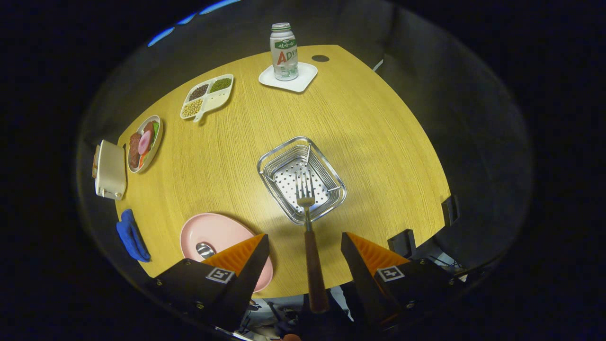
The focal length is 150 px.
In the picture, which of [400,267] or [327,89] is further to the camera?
[327,89]

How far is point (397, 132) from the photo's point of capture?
287mm

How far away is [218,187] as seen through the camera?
259mm

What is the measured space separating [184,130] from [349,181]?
1.340 ft

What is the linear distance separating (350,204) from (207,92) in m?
0.463

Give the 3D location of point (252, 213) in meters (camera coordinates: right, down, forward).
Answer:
(-0.094, 0.073, 0.251)

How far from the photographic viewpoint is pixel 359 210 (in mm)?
254

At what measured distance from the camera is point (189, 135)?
0.920ft

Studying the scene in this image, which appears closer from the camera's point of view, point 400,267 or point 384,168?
point 400,267

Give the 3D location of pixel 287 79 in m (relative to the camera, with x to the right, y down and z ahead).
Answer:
(-0.046, -0.269, 0.304)

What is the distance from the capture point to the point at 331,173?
0.262 m

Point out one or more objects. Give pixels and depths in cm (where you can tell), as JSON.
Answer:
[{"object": "rectangular wire cutlery holder", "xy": [326, 163]}, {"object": "pink round plate", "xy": [217, 230], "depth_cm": 23.3}, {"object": "metal spoon", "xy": [205, 248], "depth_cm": 22.1}]

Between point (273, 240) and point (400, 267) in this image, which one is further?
point (273, 240)

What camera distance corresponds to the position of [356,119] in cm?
28.9

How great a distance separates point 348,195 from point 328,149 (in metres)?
0.100

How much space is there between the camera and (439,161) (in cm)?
27.8

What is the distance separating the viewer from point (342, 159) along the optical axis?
27.2 centimetres

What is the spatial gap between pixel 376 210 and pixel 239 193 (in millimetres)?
246
